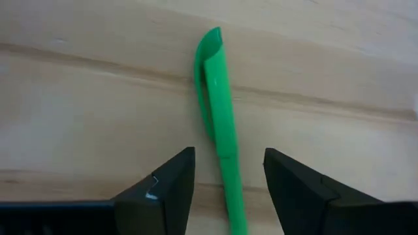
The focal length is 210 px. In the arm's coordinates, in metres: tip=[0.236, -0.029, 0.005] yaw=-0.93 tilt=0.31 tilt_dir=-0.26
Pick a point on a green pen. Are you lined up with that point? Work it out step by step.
Green pen: pixel (219, 111)
Going straight down, the gripper lands at: (229, 155)
Gap right in the picture ≈ -0.006 m
Gap up in the picture ≈ 0.023 m
Picture right, in the arm's axes = (cos(yaw), sin(yaw)) = (cos(-0.93), sin(-0.93)) = (0.598, -0.802)
Picture up, in the arm's axes = (-sin(yaw), cos(yaw)) = (0.802, 0.598)
Move = gap right × picture right + gap up × picture up = -0.006 × (0.598, -0.802) + 0.023 × (0.802, 0.598) = (0.015, 0.019) m
New position = tip + move = (0.236, -0.029) + (0.015, 0.019) = (0.251, -0.010) m
Distance to move = √(0.015² + 0.019²) = 0.024 m
Lined up (within 0.02 m)? 0.024 ≥ 0.02, so no
